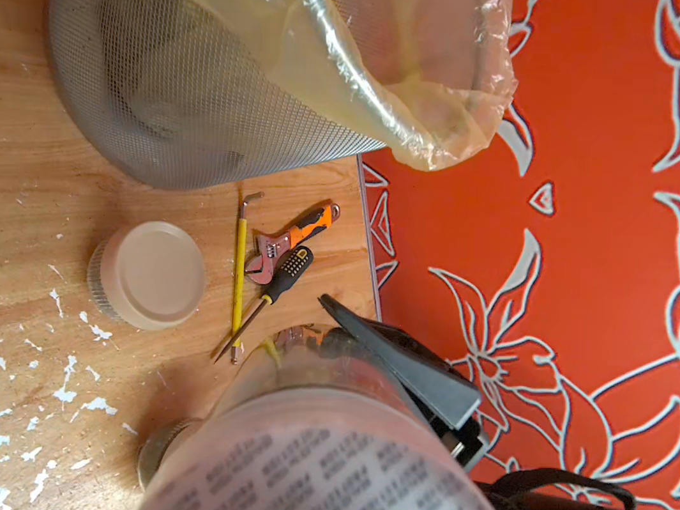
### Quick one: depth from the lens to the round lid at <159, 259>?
That's 344 mm.

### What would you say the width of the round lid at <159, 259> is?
It's about 75 mm across.

